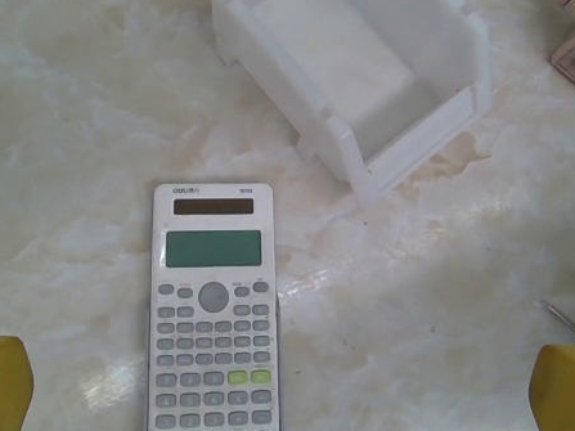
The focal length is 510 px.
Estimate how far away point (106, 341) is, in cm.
31.4
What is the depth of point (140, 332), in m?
0.318
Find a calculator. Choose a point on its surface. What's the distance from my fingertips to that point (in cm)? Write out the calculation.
Where the fingertips would meet: pixel (281, 367), depth ≈ 9.4 cm
Calculator: pixel (212, 404), depth ≈ 29.8 cm
Ahead = object depth − fingertip depth = 29.8 − 9.4 = 20.4 cm
Right of the fingertips ≈ -3.9 cm
Down from the fingertips ≈ 9.7 cm
Distance = √(ahead² + right² + down²) = √(20.4² + (-3.9)² + 9.7²) = 22.9 cm
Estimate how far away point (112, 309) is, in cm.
31.9
